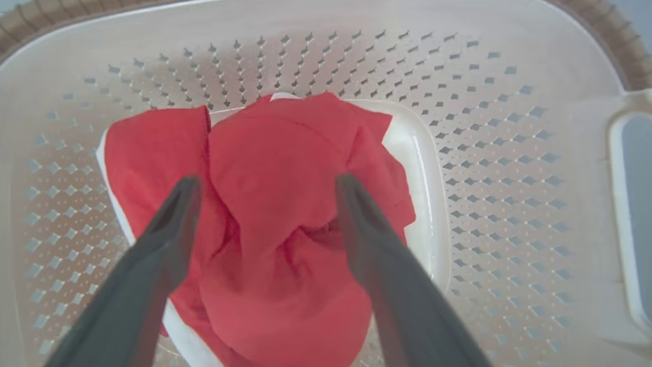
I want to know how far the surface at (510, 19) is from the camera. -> approximately 169 mm
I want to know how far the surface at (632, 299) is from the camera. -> approximately 189 mm
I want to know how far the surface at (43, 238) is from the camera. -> approximately 149 mm
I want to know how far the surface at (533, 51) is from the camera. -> approximately 187 mm
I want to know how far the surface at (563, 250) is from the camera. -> approximately 222 mm
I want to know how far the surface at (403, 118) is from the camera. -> approximately 291 mm
